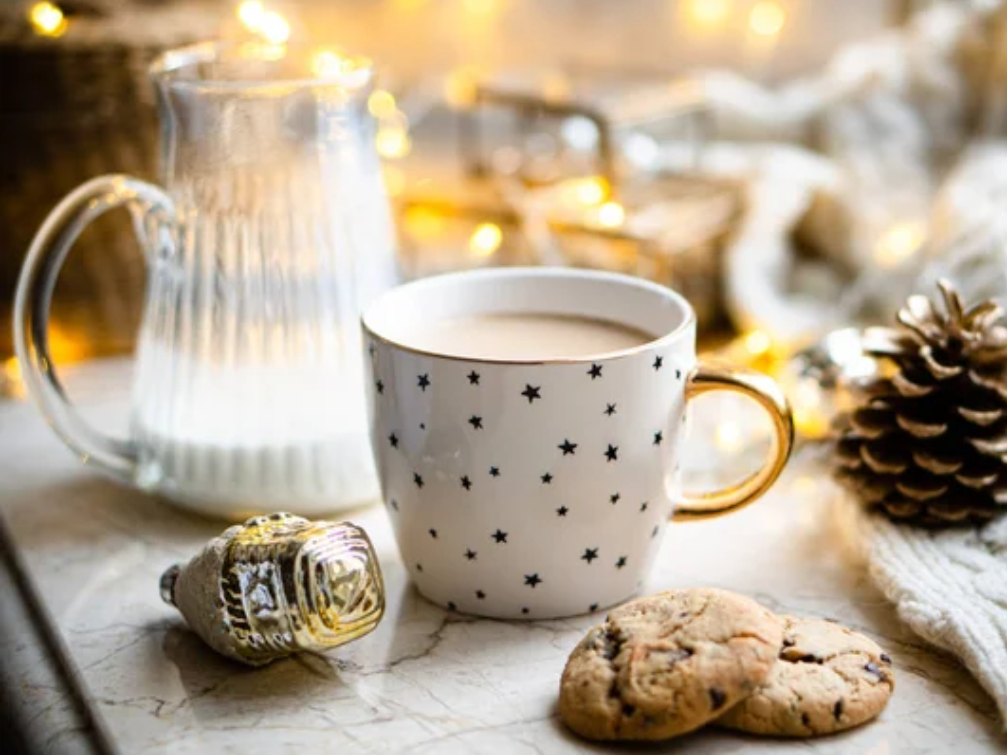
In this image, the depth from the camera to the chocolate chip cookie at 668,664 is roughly 0.441 m.
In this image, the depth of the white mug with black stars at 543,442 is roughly 0.473 m.
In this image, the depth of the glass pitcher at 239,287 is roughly 0.543 m.
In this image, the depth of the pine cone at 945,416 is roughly 0.546 m.
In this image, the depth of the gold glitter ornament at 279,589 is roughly 0.461 m.
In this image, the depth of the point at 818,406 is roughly 0.618 m.
